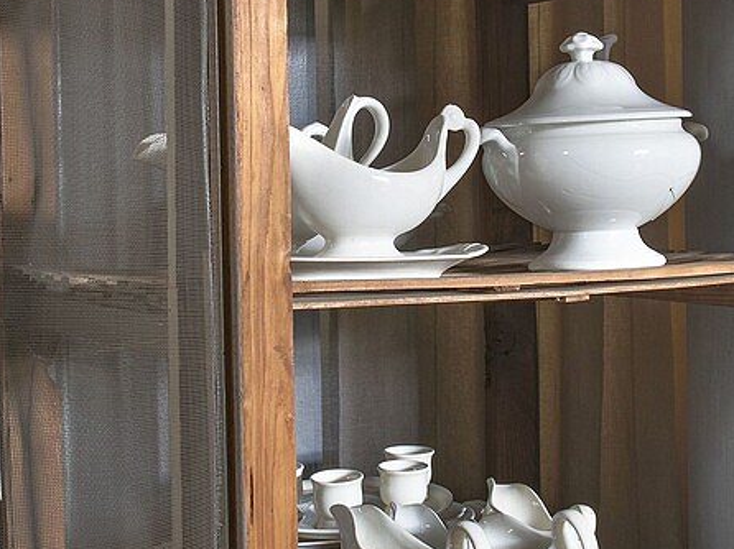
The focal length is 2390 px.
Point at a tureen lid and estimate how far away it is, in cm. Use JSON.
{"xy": [588, 91], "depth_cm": 244.1}
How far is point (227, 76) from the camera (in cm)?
203.5
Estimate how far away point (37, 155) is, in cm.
195.7
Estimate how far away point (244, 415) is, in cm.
205.7
